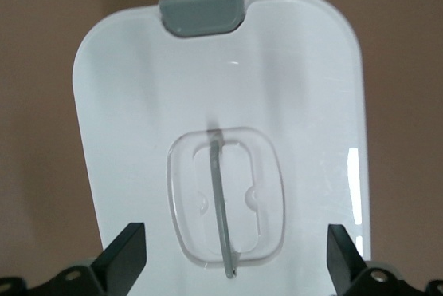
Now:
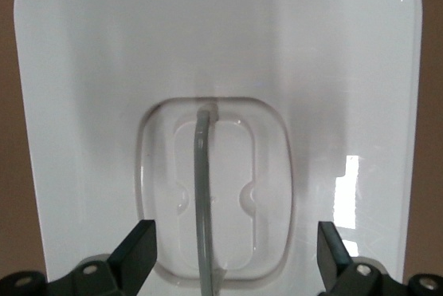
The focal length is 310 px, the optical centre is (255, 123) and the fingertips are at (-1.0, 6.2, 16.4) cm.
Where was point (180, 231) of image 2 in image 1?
[204, 227]
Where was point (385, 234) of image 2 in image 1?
[352, 214]
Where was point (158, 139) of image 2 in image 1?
[182, 161]
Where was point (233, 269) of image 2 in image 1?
[245, 251]
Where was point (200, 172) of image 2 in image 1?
[215, 183]
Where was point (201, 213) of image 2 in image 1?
[219, 212]
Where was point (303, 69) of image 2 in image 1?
[280, 104]
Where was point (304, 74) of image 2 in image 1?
[281, 107]
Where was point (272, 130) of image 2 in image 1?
[263, 148]
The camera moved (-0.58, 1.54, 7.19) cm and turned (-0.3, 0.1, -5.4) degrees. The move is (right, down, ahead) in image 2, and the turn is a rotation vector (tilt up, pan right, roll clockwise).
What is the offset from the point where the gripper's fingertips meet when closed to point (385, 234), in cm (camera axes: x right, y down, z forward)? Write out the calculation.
In image 1: (352, 214)
Lens distortion: small
Without the rotation = (352, 214) rotated by (0.3, -0.1, 5.4) degrees = (342, 221)
Disparity in x = 342 − 385 = -43 px
Pixels from centre = 342 − 255 = 87 px
Depth = (focal length × move right − pixels from centre × move ahead) ÷ disparity = (310 × (-0.58) − 87 × 7.19) ÷ (-43) = (-179.8 − 625.53) ÷ (-43) = -805.33 ÷ (-43) = 18.7 cm
Right of the camera = (x − centre x) × depth ÷ focal length = (385 − 255) × 18.7 ÷ 310 = 7.8 cm
Down from the camera = (y − centre y) × depth ÷ focal length = (234 − 123) × 18.7 ÷ 310 = 6.7 cm
From the fingertips = (right, down, depth) − fingertips = (7.8, 6.7, 18.7) − (-1.0, 6.2, 16.4) = (8.8, 0.5, 2.3) cm
Is that point where the fingertips would close? no
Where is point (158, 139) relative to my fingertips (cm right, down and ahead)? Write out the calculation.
In image 1: (182, 161)
Lens distortion: small
Without the rotation = (182, 161) rotated by (0.3, -0.1, 5.4) degrees = (178, 152)
Disparity in x = 178 − 158 = 20 px
Pixels from centre = 178 − 255 = -77 px
Depth = (focal length × move right − pixels from centre × move ahead) ÷ disparity = (310 × (-0.58) − (-77) × 7.19) ÷ 20 = (-179.8 − (-553.63)) ÷ 20 = 373.83 ÷ 20 = 18.7 cm
Right of the camera = (x − centre x) × depth ÷ focal length = (158 − 255) × 18.7 ÷ 310 = -5.9 cm
Down from the camera = (y − centre y) × depth ÷ focal length = (139 − 123) × 18.7 ÷ 310 = 1.0 cm
From the fingertips = (right, down, depth) − fingertips = (-5.9, 1.0, 18.7) − (-1.0, 6.2, 16.4) = (-4.9, -5.2, 2.3) cm
Is that point where the fingertips would close? no
